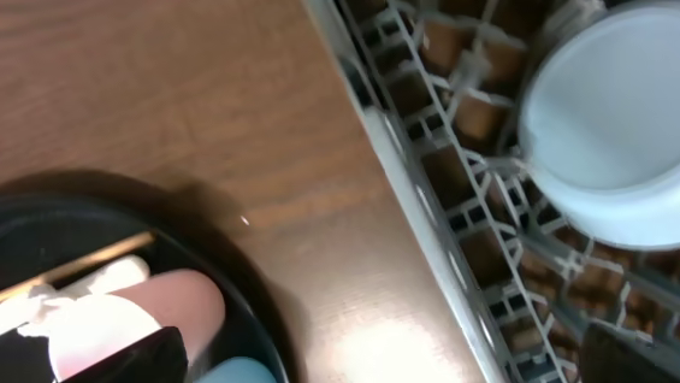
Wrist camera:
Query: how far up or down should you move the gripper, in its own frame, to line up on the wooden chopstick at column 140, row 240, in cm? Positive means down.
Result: 6.6
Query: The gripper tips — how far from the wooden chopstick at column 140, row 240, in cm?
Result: 26.5
